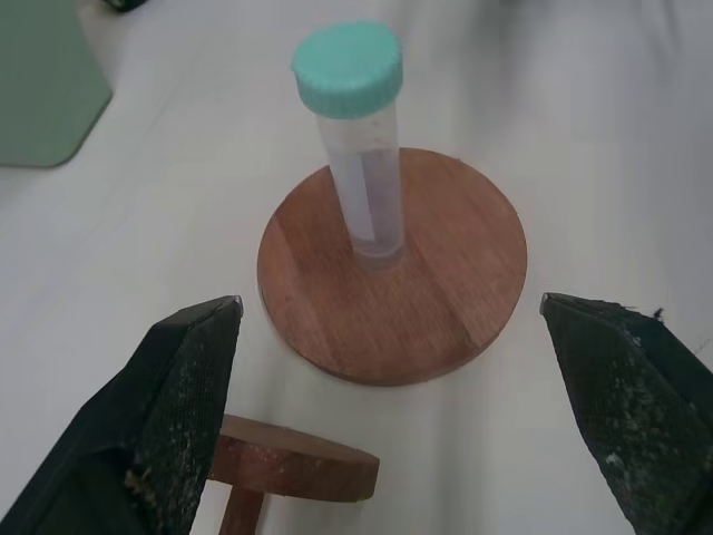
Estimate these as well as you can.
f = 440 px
Q: does the camera sit more than 40 millimeters from point [591, 347]
Answer yes or no.
A: Yes.
Q: Which is the closer of the two, point [138, 431] or point [497, 292]?
A: point [138, 431]
Q: How big is the depth gap between point [523, 262] and point [647, 502]? (in millimetres)
A: 146
Q: How far is point [401, 367] from me, looking through this camera? (in millimetres)
A: 197
Q: What distance separates point [386, 284] from the camera? (in millimetres)
A: 218
